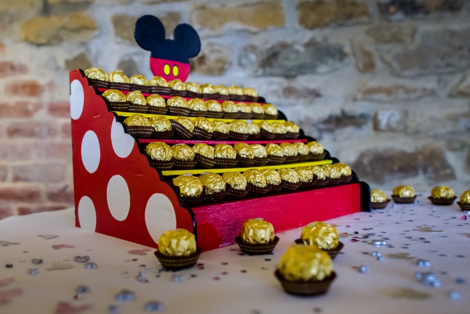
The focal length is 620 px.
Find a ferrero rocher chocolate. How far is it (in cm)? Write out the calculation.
Position in the image: (305, 264)
Endpoints: (279, 263), (332, 265)
Span in pixels = √((332 − 279)² + (265 − 263)²) = 53 px
True span ≈ 3.3 cm
Distance from the camera = focal length × true span ÷ span in pixels = 620 × 3.3 ÷ 53 = 38.6 cm
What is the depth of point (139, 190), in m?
0.510
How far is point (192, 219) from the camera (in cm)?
46.3
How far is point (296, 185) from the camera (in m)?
0.567
